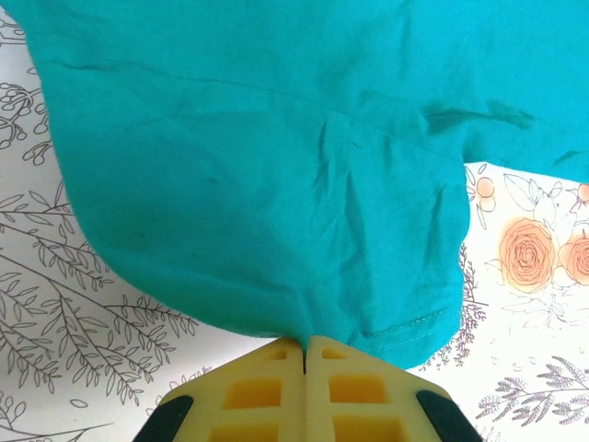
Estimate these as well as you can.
Comparing how far the surface at (x=48, y=407) and the surface at (x=462, y=130) are from the camera, the nearer is the surface at (x=48, y=407).
The surface at (x=99, y=241) appears at a camera distance of 13 cm.
Comparing the surface at (x=62, y=365) and the surface at (x=553, y=102), the smaller distance from the camera belongs to the surface at (x=62, y=365).
In this image, the depth of the surface at (x=576, y=191) is roughly 19 cm.
The camera is separated from the surface at (x=406, y=89) by 16 cm.
